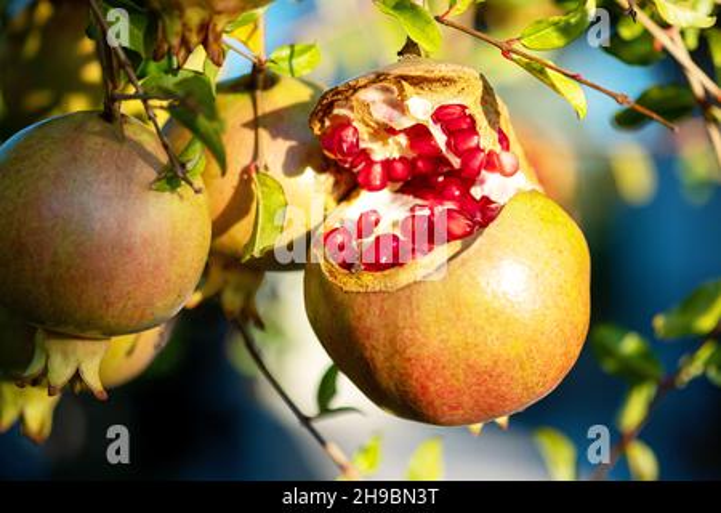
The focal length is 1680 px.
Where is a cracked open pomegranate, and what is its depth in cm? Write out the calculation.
Position in the image: (443, 250)
Edges: (391, 68), (487, 417)
Size in the image = sqrt((487 - 391)**2 + (417 - 68)**2) = 362 px
Physical size ~ 10.4 cm
Depth = focal length * physical size / size in the image = 1680 * 10.4 / 362 = 48.3 cm
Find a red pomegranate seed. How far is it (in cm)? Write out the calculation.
Position in the image: (340, 247)
Edges: (334, 228), (350, 268)
Size in the image = sqrt((350 - 334)**2 + (268 - 228)**2) = 43 px
Physical size ~ 1.3 cm
Depth = focal length * physical size / size in the image = 1680 * 1.3 / 43 = 50.8 cm
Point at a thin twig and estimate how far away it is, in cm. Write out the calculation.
Position in the image: (555, 68)
Edges: (436, 16), (676, 129)
Size in the image = sqrt((676 - 436)**2 + (129 - 16)**2) = 265 px
Physical size ~ 7.6 cm
Depth = focal length * physical size / size in the image = 1680 * 7.6 / 265 = 48.2 cm
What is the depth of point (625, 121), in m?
0.612
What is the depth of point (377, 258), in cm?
50.2
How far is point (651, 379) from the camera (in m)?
0.645
